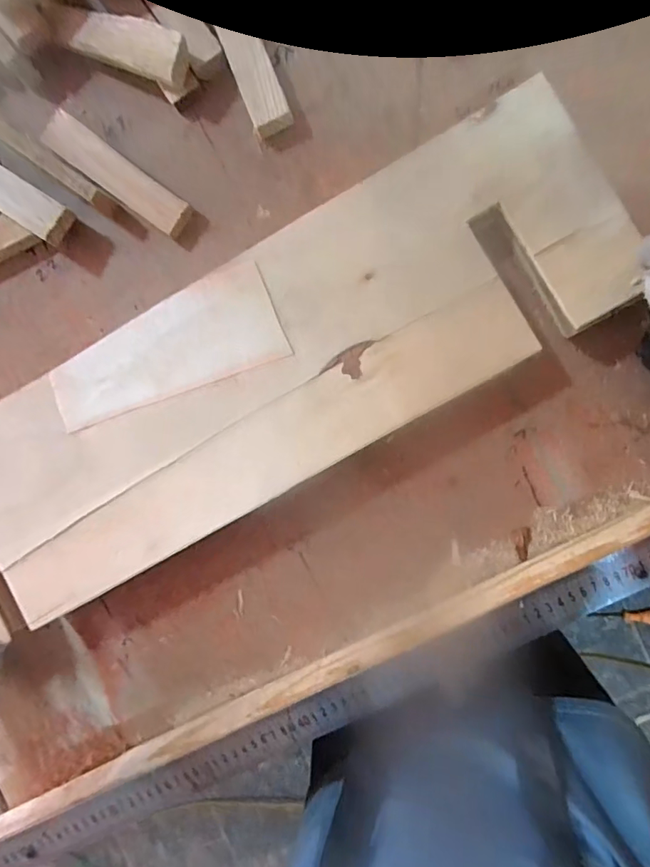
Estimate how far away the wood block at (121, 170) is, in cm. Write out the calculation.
Edge pixels: (47, 123), (185, 228)
Actual span ≈ 16.3 cm
Apparent span = √((185 − 47)² + (228 − 123)²) = 173 px
Focal length ≈ 490 px
Distance = focal length × actual span ÷ apparent span = 490 × 16.3 ÷ 173 = 46.2 cm
